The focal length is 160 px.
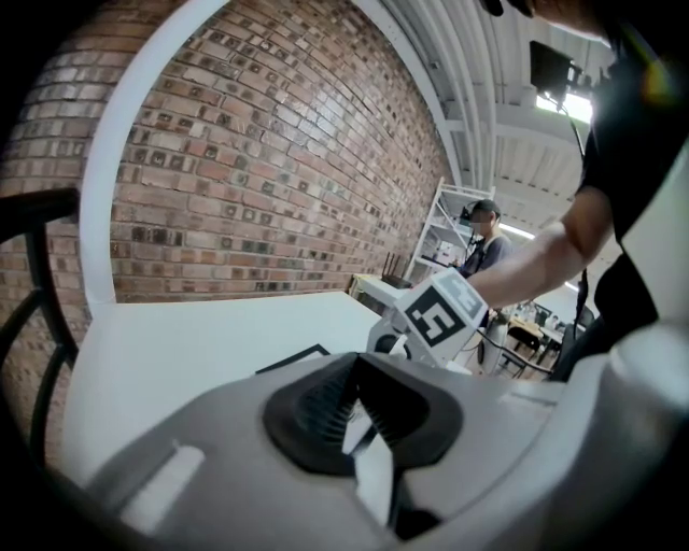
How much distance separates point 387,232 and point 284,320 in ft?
3.734

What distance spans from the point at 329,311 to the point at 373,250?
32.68 inches

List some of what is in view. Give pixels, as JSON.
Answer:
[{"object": "person", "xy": [484, 241]}]

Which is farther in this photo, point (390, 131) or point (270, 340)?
point (390, 131)

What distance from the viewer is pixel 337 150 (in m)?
0.700

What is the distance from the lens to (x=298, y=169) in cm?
61.6

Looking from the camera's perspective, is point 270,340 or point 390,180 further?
point 390,180

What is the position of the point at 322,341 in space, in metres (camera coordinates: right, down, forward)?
(-0.062, 0.171, 0.384)

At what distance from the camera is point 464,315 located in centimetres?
12.6

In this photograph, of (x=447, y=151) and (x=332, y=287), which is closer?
(x=332, y=287)

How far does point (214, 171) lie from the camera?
0.401 metres

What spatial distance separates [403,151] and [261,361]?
59.58 inches

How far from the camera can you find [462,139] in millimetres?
1749

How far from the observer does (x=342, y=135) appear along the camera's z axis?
680 mm

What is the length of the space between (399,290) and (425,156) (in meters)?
1.381

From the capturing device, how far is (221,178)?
1.396 feet

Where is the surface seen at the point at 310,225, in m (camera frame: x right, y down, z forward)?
(-0.182, -0.238, 0.777)

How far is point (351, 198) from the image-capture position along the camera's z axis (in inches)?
35.42
